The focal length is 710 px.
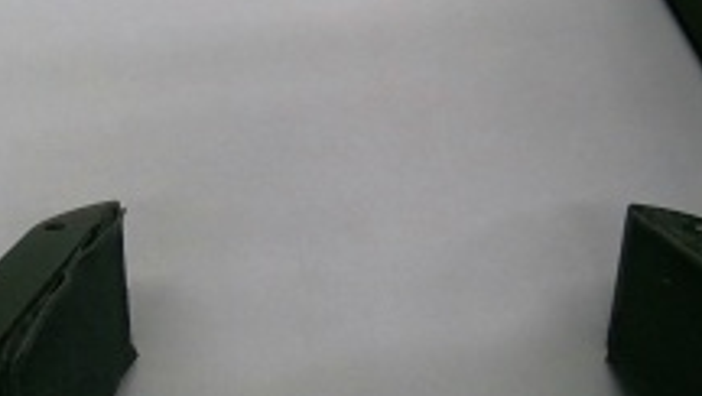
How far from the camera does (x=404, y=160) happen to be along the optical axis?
136 millimetres

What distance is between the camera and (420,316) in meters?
0.121

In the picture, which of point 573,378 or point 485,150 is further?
point 485,150

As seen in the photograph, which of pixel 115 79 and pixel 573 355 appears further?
pixel 115 79

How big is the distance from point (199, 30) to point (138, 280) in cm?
6.1

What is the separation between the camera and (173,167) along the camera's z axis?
0.133 meters

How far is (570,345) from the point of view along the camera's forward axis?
0.331 ft

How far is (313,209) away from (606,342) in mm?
55

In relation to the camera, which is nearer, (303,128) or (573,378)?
(573,378)

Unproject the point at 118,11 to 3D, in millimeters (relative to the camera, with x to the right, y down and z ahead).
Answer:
(-50, -40, 150)

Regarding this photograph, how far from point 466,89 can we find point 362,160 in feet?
0.089

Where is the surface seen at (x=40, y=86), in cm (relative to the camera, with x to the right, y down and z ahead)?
(-6.3, -2.3, 14.0)

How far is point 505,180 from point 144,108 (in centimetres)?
7.1

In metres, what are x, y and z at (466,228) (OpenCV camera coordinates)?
(0.021, 0.006, 0.130)

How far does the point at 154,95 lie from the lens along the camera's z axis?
5.51 inches

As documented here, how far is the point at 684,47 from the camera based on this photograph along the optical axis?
0.152 metres

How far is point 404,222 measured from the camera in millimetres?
129

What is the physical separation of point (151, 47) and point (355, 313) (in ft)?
0.234

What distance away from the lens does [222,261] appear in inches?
4.89

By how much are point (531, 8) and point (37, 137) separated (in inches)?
4.17

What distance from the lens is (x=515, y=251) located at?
12.7cm
